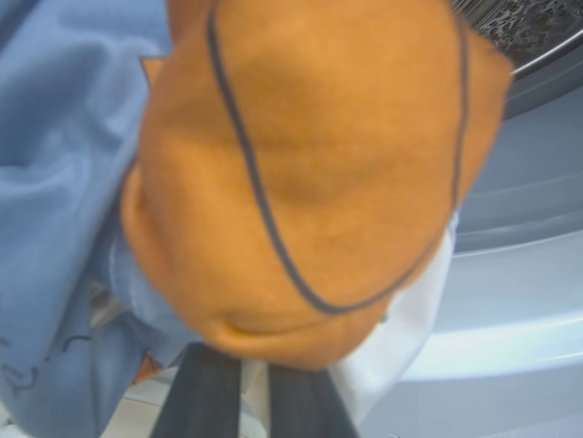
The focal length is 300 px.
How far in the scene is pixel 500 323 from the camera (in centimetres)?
14.3

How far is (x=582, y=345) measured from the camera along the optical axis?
13.3cm

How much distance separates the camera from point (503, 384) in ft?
0.50

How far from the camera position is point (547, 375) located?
145 millimetres

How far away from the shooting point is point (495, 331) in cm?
14.5

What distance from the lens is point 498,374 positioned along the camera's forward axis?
144 mm

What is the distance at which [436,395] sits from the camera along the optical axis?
0.549 feet

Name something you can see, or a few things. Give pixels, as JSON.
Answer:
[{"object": "clothes", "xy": [299, 183]}]

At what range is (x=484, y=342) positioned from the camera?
0.15 m
